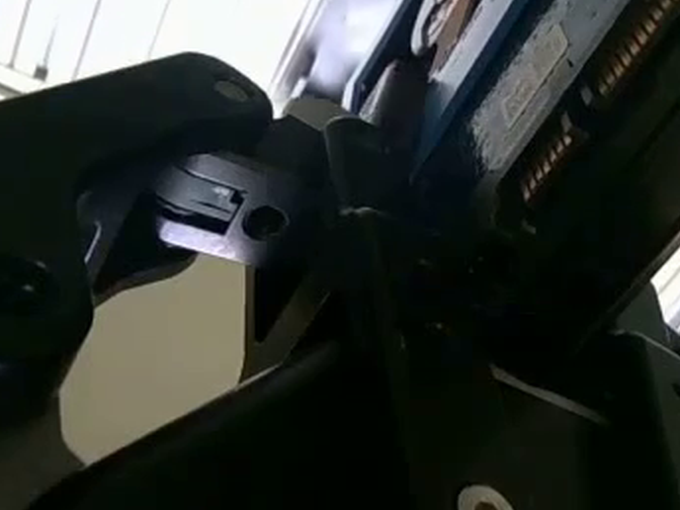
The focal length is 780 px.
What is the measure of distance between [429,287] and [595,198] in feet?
0.075

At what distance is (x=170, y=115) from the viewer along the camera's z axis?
95 mm

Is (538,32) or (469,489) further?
(538,32)

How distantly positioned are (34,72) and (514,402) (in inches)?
20.80

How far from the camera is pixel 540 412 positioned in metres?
0.089

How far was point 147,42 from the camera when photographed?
522 mm

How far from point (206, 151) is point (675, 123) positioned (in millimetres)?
57

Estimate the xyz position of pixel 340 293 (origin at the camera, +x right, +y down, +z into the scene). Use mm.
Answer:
(0, 4, 91)

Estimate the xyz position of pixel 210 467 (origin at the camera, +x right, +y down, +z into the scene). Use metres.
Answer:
(-0.010, 0.017, 0.067)

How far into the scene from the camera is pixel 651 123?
0.084 metres

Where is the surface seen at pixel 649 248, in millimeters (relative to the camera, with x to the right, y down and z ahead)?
(37, -1, 91)

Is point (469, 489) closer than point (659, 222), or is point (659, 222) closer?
point (469, 489)

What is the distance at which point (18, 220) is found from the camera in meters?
0.075

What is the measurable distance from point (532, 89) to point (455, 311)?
0.032 meters

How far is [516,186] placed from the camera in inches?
3.87

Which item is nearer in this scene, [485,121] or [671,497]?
[671,497]

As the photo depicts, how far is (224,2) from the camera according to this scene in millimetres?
499

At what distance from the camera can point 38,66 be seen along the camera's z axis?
543mm

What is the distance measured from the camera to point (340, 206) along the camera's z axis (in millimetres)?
101

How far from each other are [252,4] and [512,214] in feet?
1.431

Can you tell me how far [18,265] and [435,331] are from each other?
0.131 feet
